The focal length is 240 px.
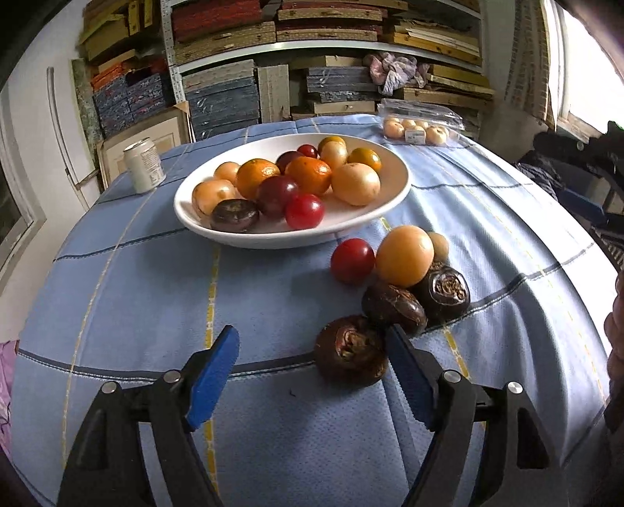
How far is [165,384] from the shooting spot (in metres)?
0.06

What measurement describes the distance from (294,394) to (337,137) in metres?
0.29

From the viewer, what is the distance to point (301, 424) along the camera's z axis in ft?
0.36

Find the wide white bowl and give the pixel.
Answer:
[394,194]

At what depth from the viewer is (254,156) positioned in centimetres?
31.5

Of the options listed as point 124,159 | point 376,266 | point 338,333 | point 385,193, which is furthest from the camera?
point 124,159

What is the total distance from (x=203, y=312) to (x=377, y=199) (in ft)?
0.60

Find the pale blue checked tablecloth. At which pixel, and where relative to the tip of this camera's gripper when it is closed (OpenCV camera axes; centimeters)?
[272,304], offset (-2.8, -0.7, 3.4)

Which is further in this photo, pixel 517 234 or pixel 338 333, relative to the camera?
pixel 517 234

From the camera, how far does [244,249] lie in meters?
0.21

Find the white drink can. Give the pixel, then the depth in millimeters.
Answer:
(144, 165), 297 millimeters

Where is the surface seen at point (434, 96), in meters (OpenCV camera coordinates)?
(0.673, -0.945, 0.960)

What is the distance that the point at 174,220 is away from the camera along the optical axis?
252 millimetres

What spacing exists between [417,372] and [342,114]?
54.21 inches

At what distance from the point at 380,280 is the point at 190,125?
133.6 cm

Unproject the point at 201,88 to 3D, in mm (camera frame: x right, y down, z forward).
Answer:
(-598, -944, 915)

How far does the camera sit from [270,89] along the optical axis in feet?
3.33

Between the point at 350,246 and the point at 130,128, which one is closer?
the point at 350,246

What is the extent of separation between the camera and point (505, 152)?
42.03 inches

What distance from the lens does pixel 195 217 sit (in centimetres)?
20.5
